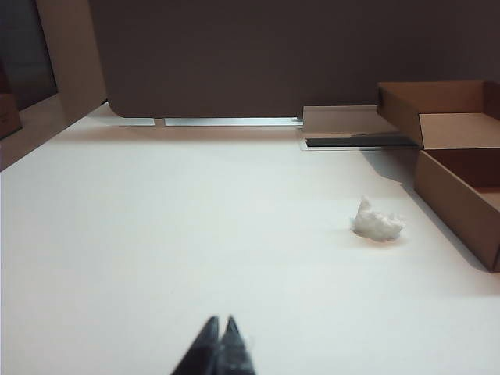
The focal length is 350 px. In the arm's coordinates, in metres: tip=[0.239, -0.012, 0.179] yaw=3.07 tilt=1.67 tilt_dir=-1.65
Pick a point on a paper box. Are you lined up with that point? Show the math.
Paper box: pixel (457, 199)
Spot straight below the gripper: below the image
Error right in the image ≈ 0.233 m
Error up in the image ≈ 0.298 m
Image right, in the arm's axes = (cos(yaw), sin(yaw)) = (cos(3.07), sin(3.07)) = (-0.997, 0.072)
Image up, in the arm's axes = (-sin(yaw), cos(yaw)) = (-0.072, -0.997)
Move = error right × image right + error up × image up = 0.233 × (-0.997, 0.072) + 0.298 × (-0.072, -0.997) = (-0.254, -0.280) m
New position = tip + move = (0.239, -0.012) + (-0.254, -0.280) = (-0.015, -0.292) m
Length of the move = √((-0.254)² + (-0.280)²) = 0.378 m
Lined up (within 0.02 m)? 0.378 ≥ 0.02, so no
